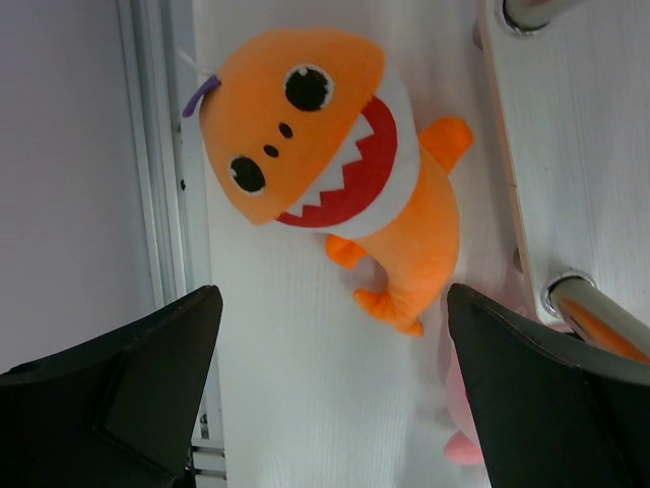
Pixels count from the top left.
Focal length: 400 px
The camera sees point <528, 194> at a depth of 0.219 m.
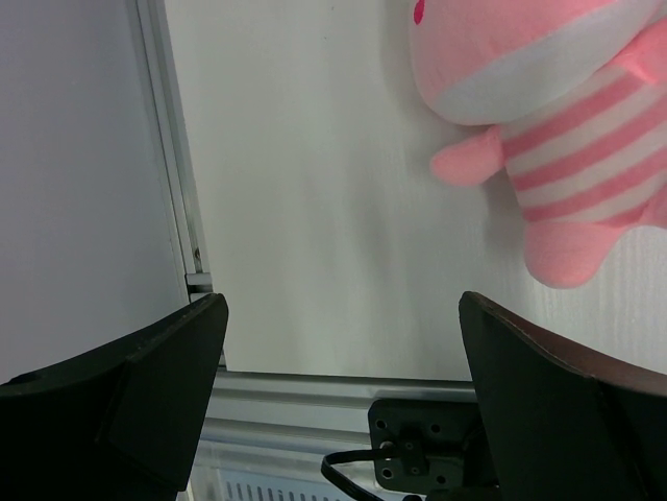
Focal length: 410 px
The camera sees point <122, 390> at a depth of 0.082 m.
